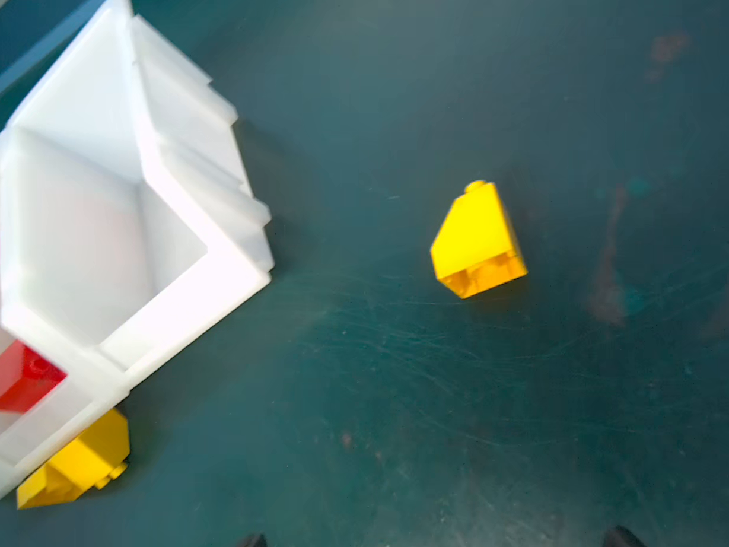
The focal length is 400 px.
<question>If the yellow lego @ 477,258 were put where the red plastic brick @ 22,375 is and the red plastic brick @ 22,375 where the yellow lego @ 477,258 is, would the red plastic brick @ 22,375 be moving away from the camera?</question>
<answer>no</answer>
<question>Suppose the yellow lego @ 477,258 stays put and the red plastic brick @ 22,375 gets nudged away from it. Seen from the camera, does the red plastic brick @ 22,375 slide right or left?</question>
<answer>left</answer>
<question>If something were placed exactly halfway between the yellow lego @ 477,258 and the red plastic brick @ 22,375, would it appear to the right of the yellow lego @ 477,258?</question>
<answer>no</answer>
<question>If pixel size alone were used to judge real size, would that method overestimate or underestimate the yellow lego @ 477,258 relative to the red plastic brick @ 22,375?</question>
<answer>overestimate</answer>
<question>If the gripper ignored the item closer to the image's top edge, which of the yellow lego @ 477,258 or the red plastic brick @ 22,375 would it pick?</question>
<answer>the red plastic brick</answer>
